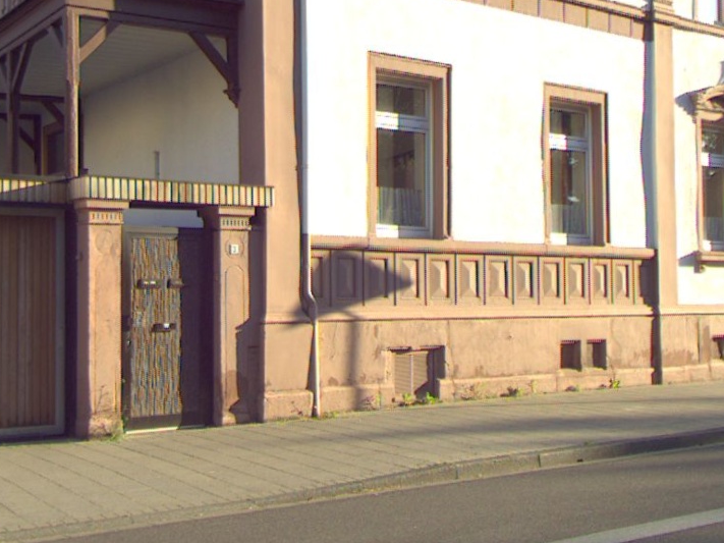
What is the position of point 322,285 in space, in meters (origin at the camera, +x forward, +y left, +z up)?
(11.89, 0.49, -0.16)

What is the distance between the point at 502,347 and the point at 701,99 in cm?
589

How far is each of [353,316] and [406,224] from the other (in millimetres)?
1576

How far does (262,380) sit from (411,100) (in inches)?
174

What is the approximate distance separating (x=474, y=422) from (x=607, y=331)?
200 inches

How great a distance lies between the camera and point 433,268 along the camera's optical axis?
1305 cm

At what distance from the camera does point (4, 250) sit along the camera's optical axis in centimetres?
984

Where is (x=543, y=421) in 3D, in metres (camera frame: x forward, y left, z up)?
(10.80, -1.86, -1.50)

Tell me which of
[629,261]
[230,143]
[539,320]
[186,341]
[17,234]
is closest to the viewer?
[17,234]

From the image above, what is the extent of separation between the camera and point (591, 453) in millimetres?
9635

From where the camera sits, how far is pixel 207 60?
11.6 meters

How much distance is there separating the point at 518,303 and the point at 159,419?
5537mm

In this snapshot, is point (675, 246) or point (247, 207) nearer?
point (247, 207)

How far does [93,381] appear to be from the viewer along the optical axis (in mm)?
9962

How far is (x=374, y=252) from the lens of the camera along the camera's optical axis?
12.4 m

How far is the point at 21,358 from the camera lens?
9.96 metres

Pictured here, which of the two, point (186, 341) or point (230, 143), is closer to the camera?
point (186, 341)

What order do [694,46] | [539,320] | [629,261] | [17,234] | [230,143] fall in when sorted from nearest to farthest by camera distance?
1. [17,234]
2. [230,143]
3. [539,320]
4. [629,261]
5. [694,46]

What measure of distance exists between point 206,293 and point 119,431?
5.66 feet

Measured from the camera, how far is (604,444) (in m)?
9.86

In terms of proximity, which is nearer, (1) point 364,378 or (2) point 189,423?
(2) point 189,423

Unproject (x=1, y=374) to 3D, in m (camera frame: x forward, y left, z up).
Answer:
(9.79, 3.63, -1.00)

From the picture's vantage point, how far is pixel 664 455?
30.4 feet
